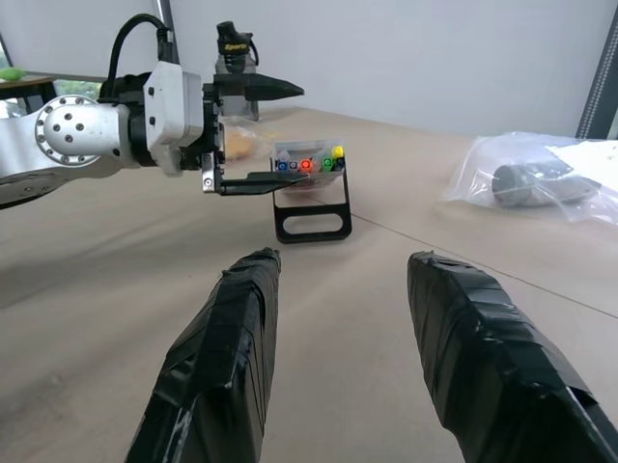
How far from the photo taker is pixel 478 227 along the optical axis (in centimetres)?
40.2

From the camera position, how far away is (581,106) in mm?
669

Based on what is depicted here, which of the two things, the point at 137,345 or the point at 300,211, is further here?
the point at 300,211

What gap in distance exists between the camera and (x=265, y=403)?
7.3 cm

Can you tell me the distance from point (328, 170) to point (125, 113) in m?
0.179

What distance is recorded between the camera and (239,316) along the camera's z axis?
0.066 meters

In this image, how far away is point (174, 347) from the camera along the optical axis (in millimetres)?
64

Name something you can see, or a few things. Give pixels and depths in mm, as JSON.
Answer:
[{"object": "pen holder", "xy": [311, 190], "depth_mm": 390}]

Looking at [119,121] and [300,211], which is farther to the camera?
[300,211]

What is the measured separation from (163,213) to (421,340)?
1.353ft

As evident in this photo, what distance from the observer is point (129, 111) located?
29.2 centimetres

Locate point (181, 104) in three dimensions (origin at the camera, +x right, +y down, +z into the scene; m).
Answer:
(-0.085, -0.087, 0.260)

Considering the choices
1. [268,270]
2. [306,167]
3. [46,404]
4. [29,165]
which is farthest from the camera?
[306,167]

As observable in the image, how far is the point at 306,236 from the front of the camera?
1.221 feet

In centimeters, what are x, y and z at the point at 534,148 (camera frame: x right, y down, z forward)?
(29.0, -10.5, 47.7)

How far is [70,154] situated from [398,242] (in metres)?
0.294

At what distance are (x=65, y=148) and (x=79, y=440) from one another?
0.200 metres

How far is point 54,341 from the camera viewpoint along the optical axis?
274 millimetres
